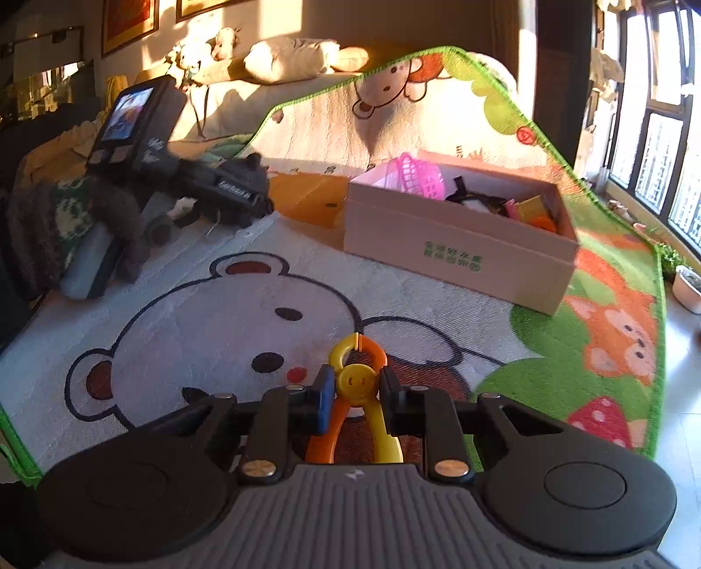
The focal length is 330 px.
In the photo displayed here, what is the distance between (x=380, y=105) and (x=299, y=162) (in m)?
0.255

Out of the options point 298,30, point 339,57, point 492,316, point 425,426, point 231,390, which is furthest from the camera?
point 298,30

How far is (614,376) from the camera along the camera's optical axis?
0.181 metres

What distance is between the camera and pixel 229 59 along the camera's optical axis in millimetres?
1196

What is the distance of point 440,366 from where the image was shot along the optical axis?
19.5 cm

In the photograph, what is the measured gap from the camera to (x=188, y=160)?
0.702 feet

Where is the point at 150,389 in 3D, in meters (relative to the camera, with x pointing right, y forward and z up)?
(-0.126, 0.167, -0.058)

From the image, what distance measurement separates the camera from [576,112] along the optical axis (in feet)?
2.809

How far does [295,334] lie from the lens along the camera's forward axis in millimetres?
215

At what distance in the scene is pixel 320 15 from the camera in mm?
1116

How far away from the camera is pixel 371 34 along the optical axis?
109.9 cm

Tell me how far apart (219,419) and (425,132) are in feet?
2.251

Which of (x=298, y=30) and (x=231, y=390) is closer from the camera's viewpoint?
(x=231, y=390)

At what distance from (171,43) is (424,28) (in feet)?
4.977

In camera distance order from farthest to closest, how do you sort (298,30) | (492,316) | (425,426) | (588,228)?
(298,30) > (588,228) > (492,316) > (425,426)

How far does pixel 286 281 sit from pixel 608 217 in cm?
55.9

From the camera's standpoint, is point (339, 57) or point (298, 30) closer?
point (339, 57)

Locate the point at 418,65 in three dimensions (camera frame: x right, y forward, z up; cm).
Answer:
(13.5, 56.4, 49.2)

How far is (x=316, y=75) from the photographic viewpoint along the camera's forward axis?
3.538ft

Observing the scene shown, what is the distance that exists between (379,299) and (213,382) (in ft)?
0.440

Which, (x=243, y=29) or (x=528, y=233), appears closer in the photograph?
(x=528, y=233)

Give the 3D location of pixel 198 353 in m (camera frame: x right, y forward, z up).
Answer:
(-0.103, 0.195, -0.038)

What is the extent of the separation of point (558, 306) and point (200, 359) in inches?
10.60
